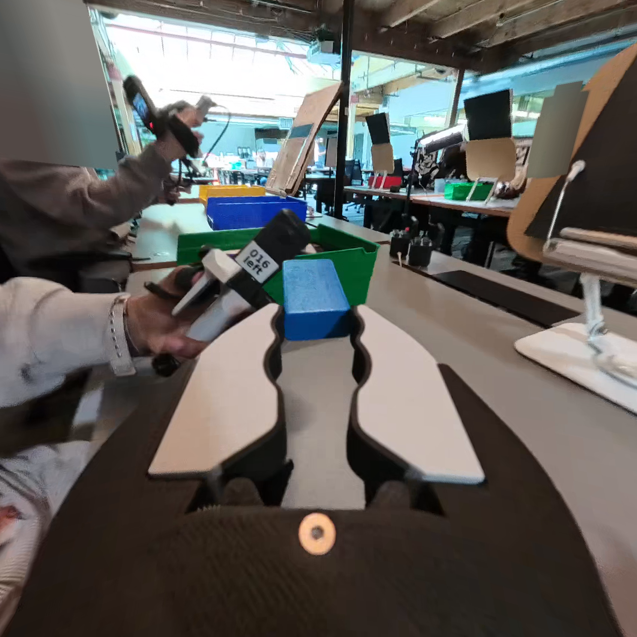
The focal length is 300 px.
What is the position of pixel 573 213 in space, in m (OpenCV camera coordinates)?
(0.273, -0.111, 0.324)

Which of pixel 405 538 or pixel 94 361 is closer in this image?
pixel 405 538

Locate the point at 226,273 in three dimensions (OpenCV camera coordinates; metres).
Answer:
(-0.059, -0.028, 0.194)

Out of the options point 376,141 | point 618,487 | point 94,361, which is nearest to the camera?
point 618,487

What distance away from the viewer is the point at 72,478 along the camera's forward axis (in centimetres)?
32.1

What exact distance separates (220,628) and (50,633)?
2.5cm

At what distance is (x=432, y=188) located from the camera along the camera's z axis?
314.1 centimetres

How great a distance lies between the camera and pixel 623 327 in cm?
45.9

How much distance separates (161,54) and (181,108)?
20.251ft

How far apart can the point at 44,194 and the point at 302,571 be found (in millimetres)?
1026

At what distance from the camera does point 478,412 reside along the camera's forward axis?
0.078m

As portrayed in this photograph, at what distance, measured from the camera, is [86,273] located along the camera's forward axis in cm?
88.2

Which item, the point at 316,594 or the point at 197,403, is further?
the point at 197,403

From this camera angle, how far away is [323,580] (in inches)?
1.74

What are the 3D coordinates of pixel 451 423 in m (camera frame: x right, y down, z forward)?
(0.033, 0.026, 0.075)

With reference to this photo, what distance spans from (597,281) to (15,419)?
184.4 centimetres

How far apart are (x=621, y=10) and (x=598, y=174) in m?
7.534

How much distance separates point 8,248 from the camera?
0.843 metres

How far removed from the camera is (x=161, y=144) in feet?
2.369

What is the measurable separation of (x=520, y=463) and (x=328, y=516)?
4.5 centimetres

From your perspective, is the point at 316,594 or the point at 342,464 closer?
the point at 316,594

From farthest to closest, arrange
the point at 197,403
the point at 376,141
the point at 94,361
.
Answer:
the point at 376,141 > the point at 94,361 > the point at 197,403

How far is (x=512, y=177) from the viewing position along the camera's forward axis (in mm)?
1742
